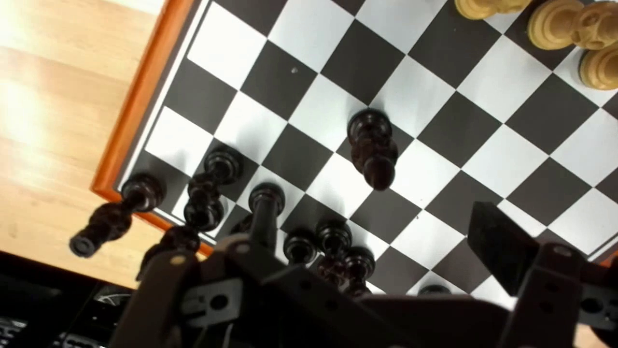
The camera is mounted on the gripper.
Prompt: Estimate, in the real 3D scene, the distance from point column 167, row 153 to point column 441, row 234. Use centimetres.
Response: 21.7 cm.

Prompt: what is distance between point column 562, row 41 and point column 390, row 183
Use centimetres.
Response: 13.1 cm.

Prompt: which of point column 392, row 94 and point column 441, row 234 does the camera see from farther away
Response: Point column 441, row 234.

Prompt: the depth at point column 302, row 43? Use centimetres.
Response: 22.6 cm.

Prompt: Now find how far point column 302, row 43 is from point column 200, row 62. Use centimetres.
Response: 7.1 cm.

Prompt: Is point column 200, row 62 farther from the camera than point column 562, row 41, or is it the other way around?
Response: Point column 200, row 62.

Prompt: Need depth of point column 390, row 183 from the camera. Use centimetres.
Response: 17.0 cm.

